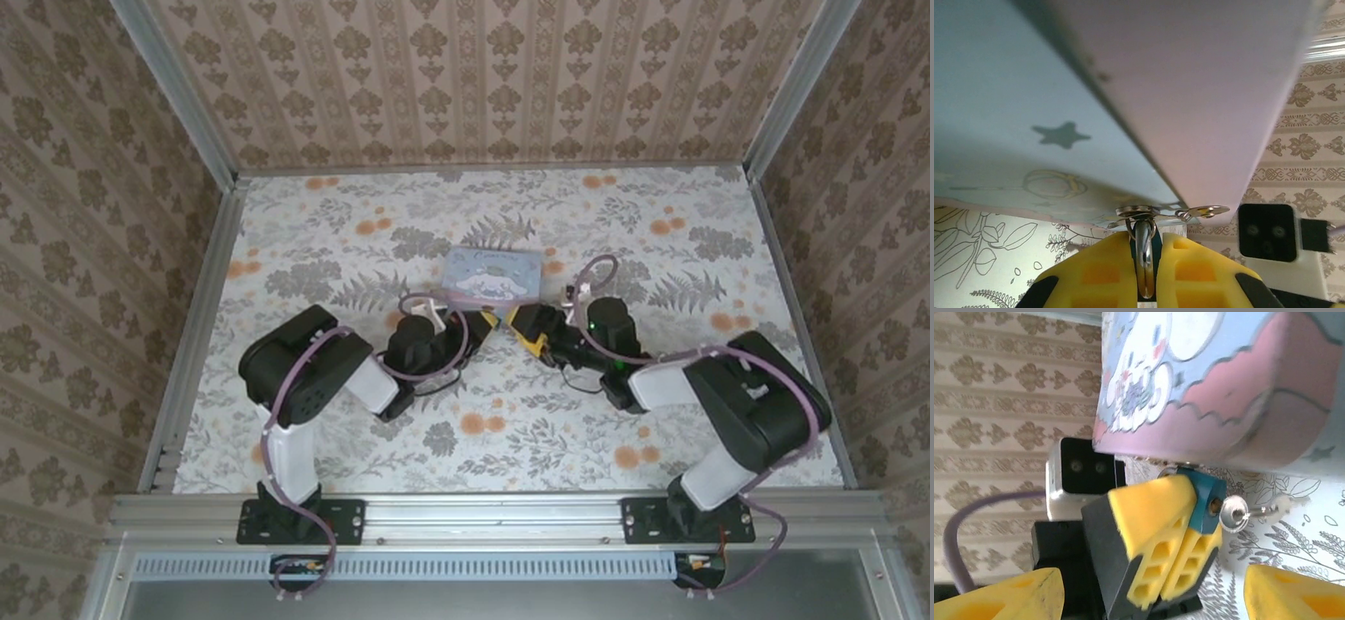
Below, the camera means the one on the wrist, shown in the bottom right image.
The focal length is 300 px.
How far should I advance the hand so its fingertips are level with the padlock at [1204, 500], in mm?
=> 35 mm
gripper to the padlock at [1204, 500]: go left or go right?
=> right
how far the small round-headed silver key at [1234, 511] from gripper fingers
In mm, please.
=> 45 mm
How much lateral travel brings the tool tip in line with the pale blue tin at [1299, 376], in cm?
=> right: 2.7 cm
